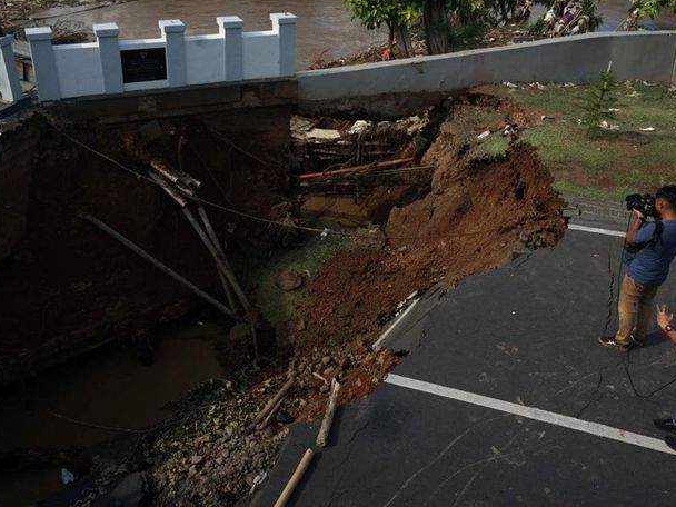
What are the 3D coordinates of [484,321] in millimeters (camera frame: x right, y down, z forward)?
(1635, 764, 7172)

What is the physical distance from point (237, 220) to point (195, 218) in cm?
85

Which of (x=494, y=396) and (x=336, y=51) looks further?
(x=336, y=51)

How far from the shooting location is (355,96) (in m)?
12.4

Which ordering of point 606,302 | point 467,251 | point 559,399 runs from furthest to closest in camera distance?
point 467,251 > point 606,302 > point 559,399

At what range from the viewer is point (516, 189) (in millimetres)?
9915

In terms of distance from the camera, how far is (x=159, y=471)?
20.8 ft

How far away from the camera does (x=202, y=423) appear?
7.66 metres

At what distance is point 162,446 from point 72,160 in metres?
4.90

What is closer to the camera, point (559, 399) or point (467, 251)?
point (559, 399)

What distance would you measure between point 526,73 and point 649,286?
8791 mm

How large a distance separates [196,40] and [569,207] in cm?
637

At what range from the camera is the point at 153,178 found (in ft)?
34.0

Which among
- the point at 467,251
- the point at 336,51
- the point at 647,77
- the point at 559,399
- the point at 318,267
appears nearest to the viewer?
the point at 559,399

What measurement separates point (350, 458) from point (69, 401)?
5650 millimetres

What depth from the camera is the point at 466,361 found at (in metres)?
6.63

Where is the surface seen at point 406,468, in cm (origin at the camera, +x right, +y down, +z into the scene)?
(59, 185, 553)

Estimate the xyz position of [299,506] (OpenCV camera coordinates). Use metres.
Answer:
(-0.31, 2.07, 5.27)

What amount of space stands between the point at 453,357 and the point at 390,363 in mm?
651

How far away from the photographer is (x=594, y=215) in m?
9.00

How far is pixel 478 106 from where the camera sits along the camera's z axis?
1300 cm

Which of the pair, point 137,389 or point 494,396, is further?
point 137,389

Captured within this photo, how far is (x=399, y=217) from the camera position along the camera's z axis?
1130cm
